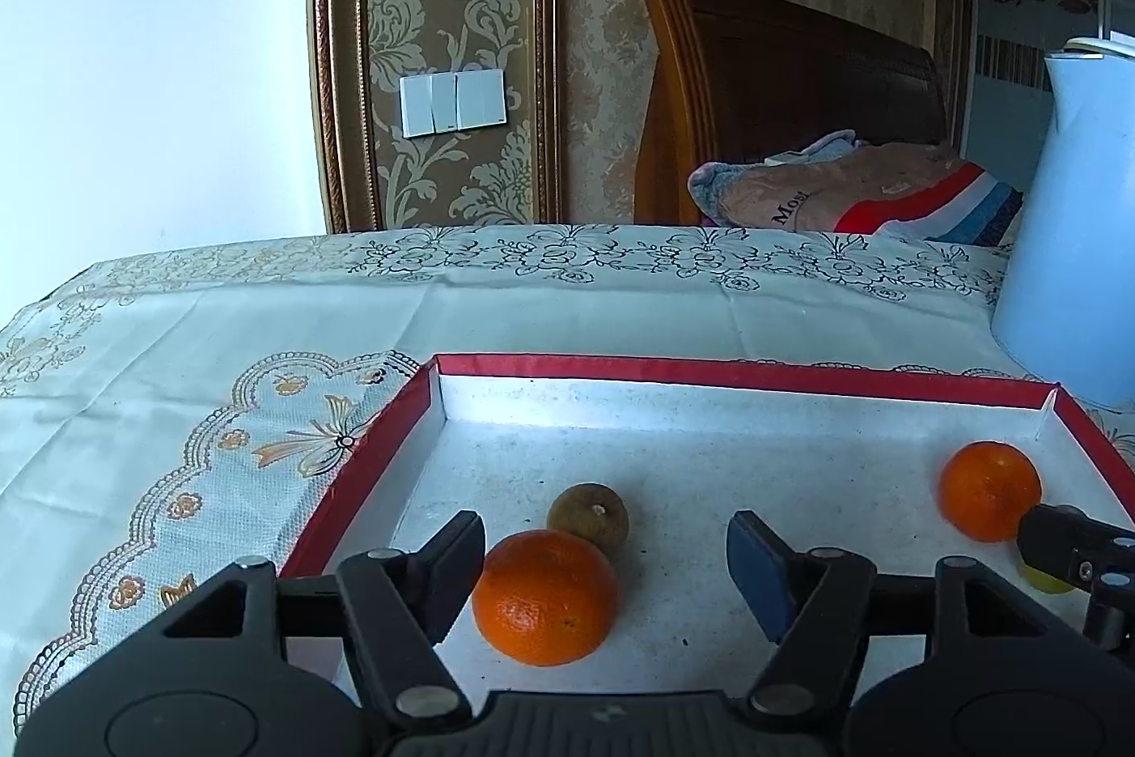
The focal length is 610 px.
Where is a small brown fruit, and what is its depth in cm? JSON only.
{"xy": [593, 512], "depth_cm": 19.8}
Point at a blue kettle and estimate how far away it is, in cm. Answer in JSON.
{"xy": [1114, 198], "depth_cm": 26.3}
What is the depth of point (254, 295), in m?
0.42
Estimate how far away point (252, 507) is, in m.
0.23
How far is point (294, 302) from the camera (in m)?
0.41
